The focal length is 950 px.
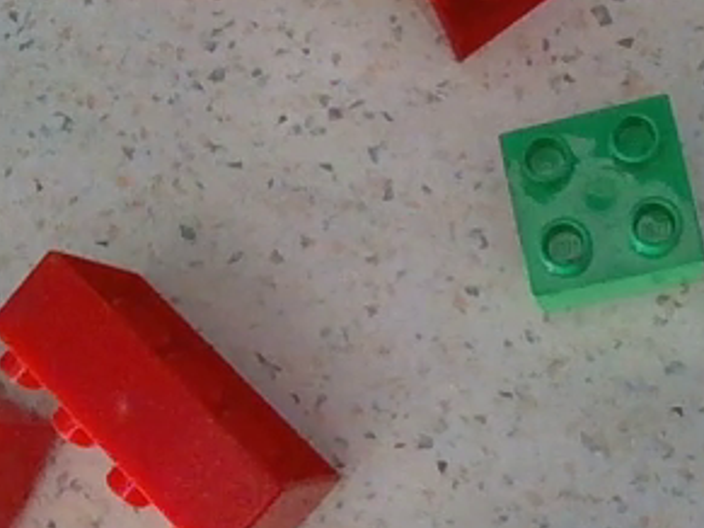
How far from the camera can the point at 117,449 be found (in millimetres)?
172

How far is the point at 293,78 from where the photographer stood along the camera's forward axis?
0.686 feet

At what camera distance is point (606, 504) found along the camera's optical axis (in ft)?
0.573

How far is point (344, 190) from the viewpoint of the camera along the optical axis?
0.201 meters

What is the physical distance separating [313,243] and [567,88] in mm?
61

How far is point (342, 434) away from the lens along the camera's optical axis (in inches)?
7.57

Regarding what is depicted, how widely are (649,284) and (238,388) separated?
0.080 metres

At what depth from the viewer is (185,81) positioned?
217 millimetres

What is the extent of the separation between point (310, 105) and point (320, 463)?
0.076 m

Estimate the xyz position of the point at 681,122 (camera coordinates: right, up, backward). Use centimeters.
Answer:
(6.5, 2.8, -18.3)

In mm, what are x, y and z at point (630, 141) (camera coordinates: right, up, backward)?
(50, 22, -167)

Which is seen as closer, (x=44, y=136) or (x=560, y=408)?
(x=560, y=408)

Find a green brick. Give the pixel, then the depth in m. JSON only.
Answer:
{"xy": [603, 199], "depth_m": 0.165}

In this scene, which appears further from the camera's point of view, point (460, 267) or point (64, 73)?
point (64, 73)

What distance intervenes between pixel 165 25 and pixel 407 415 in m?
0.103

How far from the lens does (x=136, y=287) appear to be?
0.631 ft

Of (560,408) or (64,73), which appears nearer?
(560,408)

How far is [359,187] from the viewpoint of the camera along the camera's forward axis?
200 millimetres
